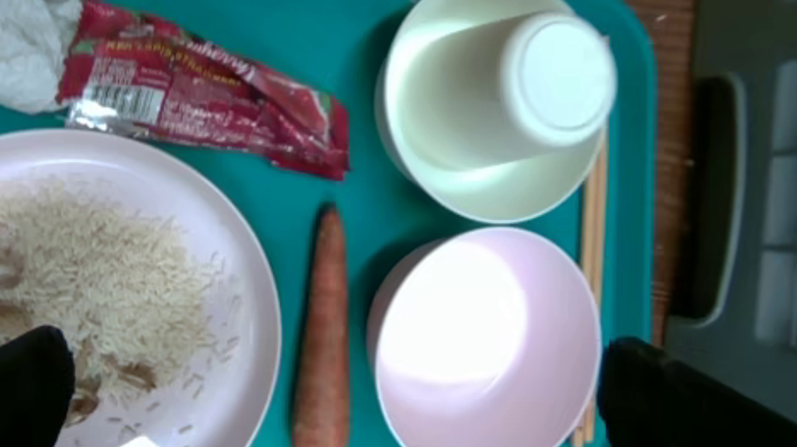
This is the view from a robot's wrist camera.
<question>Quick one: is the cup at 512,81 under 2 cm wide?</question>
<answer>No</answer>
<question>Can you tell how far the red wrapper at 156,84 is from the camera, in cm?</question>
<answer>That's 24.2 cm.</answer>
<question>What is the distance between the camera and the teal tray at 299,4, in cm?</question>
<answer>28.2 cm.</answer>
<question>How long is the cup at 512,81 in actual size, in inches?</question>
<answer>It comes to about 3.5 in.</answer>
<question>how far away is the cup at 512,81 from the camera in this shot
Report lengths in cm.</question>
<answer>Approximately 21.8 cm.</answer>
